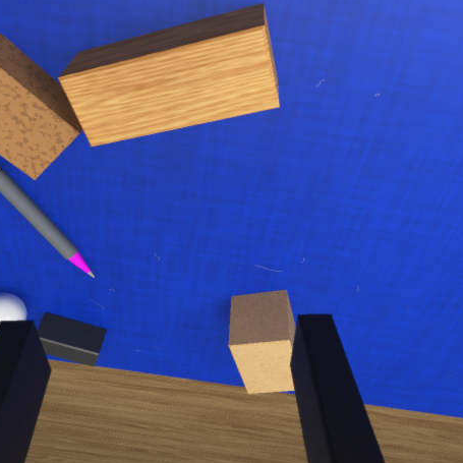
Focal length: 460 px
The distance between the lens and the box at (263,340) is 359 mm.
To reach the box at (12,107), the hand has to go left.
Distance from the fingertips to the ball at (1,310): 332 mm.
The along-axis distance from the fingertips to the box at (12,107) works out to 184 mm.
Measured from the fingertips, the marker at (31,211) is 263 mm away.
